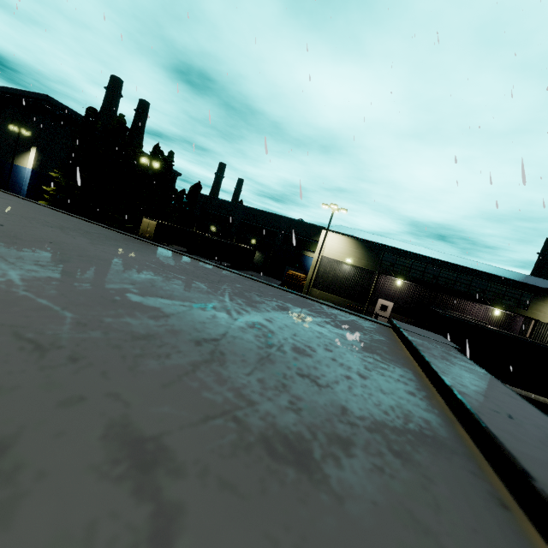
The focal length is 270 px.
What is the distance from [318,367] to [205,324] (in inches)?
8.6

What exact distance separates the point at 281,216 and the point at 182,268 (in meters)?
44.5

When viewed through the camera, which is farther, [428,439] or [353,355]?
[353,355]

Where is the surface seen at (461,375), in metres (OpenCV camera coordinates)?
(0.42, 0.23, 0.61)

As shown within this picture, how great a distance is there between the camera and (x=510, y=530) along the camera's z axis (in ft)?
0.78

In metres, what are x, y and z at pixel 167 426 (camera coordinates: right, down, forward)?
(-0.09, 0.13, 0.23)

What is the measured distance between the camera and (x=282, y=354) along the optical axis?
1.58 ft

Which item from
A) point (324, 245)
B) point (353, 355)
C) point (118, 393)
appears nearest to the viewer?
point (118, 393)

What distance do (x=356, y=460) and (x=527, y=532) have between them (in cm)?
15

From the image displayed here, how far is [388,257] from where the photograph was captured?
26.5 metres

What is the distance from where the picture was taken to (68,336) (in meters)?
0.33

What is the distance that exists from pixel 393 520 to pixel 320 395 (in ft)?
0.56

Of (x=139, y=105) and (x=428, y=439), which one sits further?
(x=139, y=105)

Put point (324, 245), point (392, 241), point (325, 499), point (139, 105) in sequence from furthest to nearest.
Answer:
point (139, 105)
point (392, 241)
point (324, 245)
point (325, 499)

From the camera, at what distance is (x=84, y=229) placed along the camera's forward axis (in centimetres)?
129

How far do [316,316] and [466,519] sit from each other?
2.28 ft

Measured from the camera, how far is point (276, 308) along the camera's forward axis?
0.85 meters

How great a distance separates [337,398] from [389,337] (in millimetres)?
646

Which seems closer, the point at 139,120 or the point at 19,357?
the point at 19,357

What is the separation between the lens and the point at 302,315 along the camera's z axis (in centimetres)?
87

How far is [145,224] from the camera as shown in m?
33.8

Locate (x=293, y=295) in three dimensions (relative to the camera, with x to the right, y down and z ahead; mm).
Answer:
(87, 98, 1235)

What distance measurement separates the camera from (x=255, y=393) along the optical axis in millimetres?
329
